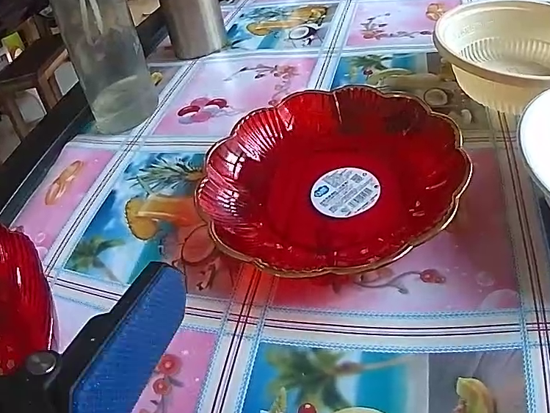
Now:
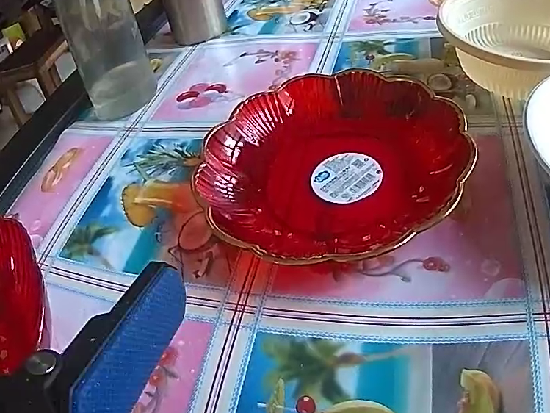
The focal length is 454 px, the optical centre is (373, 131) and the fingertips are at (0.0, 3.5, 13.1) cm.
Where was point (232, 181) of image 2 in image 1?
[234, 195]
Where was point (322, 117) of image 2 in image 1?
[321, 133]
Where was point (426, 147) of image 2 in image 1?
[422, 162]
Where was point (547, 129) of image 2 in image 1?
[540, 144]
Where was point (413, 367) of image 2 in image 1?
[410, 375]
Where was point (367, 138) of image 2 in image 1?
[365, 153]
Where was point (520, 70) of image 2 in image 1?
[514, 85]
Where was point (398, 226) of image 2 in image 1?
[395, 240]
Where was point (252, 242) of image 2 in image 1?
[255, 255]
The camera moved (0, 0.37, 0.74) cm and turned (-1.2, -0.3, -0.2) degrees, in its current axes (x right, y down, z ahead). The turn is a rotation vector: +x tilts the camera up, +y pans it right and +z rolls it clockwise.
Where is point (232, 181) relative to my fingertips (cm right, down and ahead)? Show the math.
In image 1: (234, 195)
Lens distortion: small
Corrected for the turn = (234, 195) rotated by (1.2, 0.3, 0.2) degrees = (237, 185)
Shift in x = 237 - 232 = 5 px, too small to triangulate
Depth ≈ 25.7 cm
Right of the camera ≈ -8.3 cm
Down from the camera ≈ 2.9 cm
From the fingertips = (right, down, depth) - fingertips = (-8.3, 2.9, 25.7) - (0.0, 3.5, 13.1) = (-8.3, -0.6, 12.6) cm
If I closed now, would that point be between the fingertips? no
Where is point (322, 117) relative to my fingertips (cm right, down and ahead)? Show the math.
In image 1: (321, 133)
Lens distortion: small
Corrected for the turn = (321, 133) rotated by (1.2, 0.3, 0.2) degrees = (323, 123)
Shift in y = 123 - 117 = 6 px, too small to triangulate
Depth ≈ 31.2 cm
Right of the camera = (x - centre x) × depth / focal length = (322 - 373) × 31.2 / 454 = -3.5 cm
Down from the camera = (y - centre y) × depth / focal length = (117 - 131) × 31.2 / 454 = -1.0 cm
From the fingertips = (right, down, depth) - fingertips = (-3.5, -1.0, 31.2) - (0.0, 3.5, 13.1) = (-3.5, -4.5, 18.1) cm
If I closed now, would that point be between the fingertips? no
